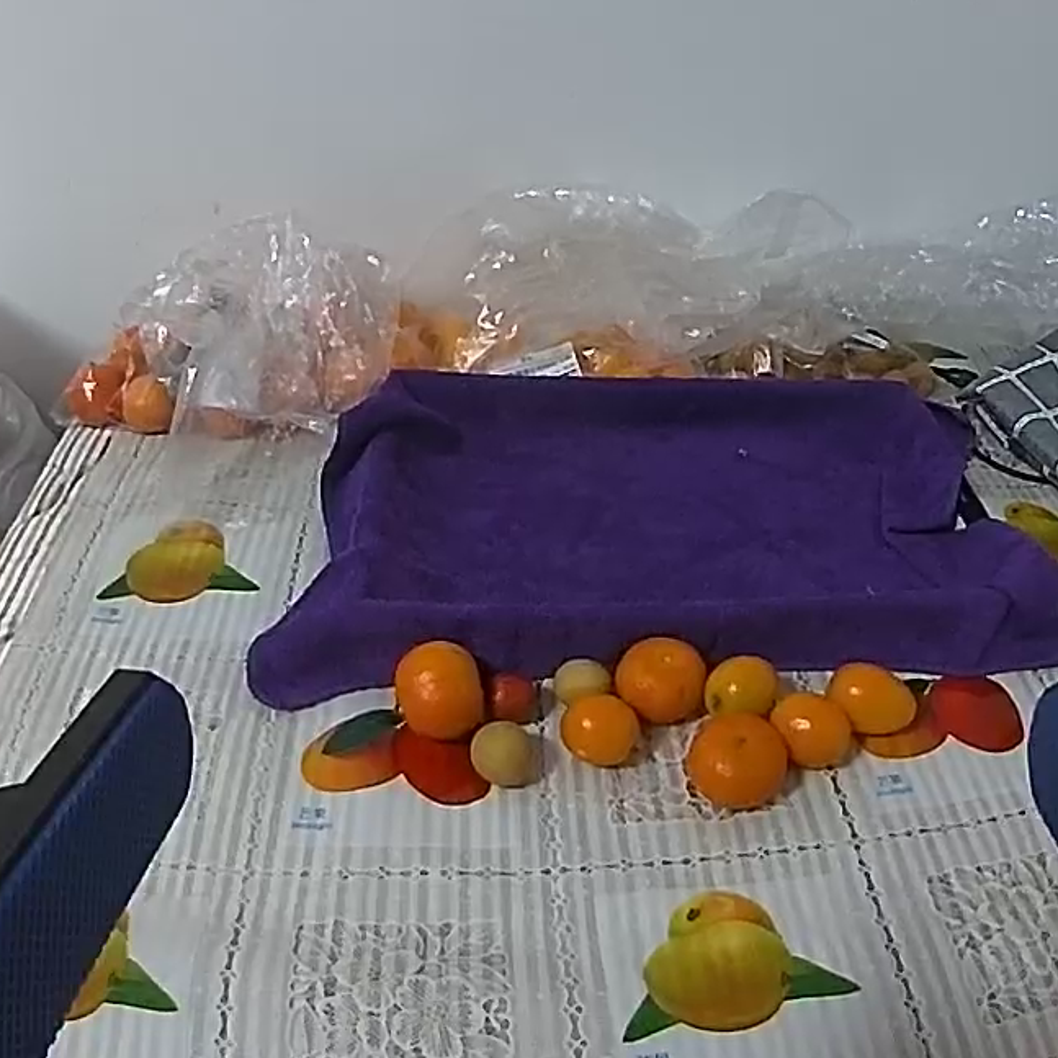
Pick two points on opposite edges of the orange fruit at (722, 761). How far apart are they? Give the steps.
Actual size ≈ 4.2 cm
Edge pixels: (685, 761), (789, 761)
Apparent size = 789 − 685 = 104 px
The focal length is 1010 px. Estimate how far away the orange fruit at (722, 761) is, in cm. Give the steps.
Distance = focal length × actual size ÷ apparent size = 1010 × 4.2 ÷ 104 = 40.8 cm
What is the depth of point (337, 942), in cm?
32.1
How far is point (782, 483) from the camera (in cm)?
58.6
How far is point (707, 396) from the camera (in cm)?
62.1
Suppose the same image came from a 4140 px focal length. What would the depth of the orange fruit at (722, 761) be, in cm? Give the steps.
Distance = focal length × actual size ÷ apparent size = 4140 × 4.2 ÷ 104 = 167.2 cm
